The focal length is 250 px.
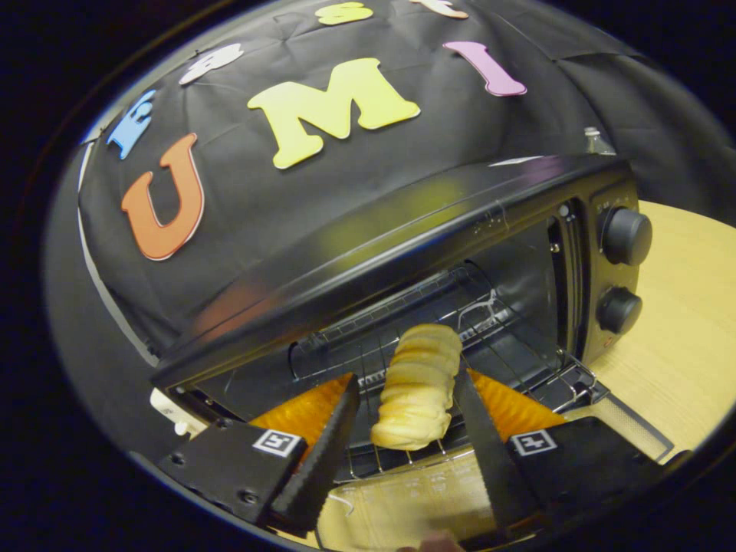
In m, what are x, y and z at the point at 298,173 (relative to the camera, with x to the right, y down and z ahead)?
(-0.147, -0.230, 0.439)

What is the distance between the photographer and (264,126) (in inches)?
15.98

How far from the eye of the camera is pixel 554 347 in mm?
133

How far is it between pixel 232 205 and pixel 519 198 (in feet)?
1.694

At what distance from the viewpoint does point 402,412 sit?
0.350ft

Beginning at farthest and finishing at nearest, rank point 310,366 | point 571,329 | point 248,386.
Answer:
point 310,366, point 248,386, point 571,329

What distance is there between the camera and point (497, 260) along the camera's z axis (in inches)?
7.10

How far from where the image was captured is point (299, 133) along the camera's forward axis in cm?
41.9

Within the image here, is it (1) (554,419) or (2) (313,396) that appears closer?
(1) (554,419)

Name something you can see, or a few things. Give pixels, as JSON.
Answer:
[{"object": "light wooden tabletop", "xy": [704, 322]}, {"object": "black toaster oven", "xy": [405, 230]}, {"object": "wire rack", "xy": [527, 383]}]

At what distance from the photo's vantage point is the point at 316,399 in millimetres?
109

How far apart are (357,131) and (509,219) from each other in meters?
0.480

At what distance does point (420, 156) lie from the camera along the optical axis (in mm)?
442

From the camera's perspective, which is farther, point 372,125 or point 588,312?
point 372,125

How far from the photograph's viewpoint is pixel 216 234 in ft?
1.455

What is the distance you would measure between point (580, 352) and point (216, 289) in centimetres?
59.9

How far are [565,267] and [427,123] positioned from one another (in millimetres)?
501

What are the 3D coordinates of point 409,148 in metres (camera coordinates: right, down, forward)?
(0.073, -0.302, 0.438)
